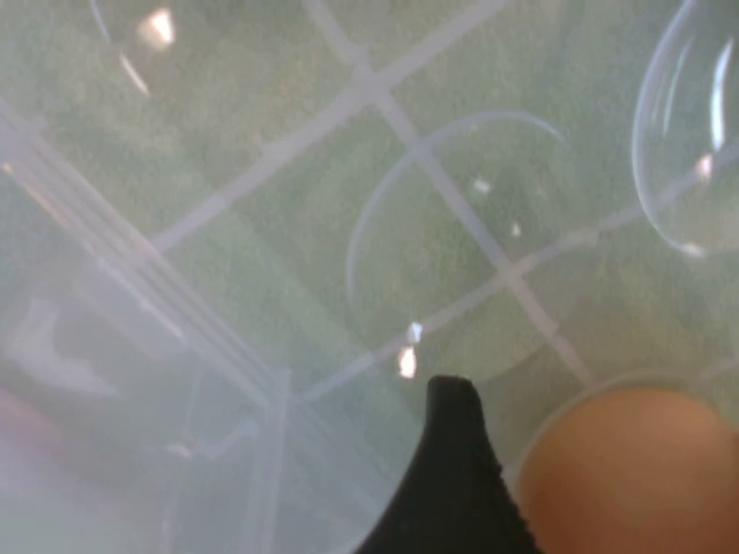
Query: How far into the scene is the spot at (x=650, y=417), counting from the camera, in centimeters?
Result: Approximately 11.0cm.
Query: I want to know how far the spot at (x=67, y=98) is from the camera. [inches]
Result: Approximately 4.1in.
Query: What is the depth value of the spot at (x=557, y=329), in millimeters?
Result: Approximately 125mm.
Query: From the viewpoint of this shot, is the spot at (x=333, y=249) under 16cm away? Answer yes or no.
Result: Yes.
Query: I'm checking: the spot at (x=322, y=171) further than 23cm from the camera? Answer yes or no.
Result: No.
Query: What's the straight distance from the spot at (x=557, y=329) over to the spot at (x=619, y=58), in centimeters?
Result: Approximately 4.7cm.
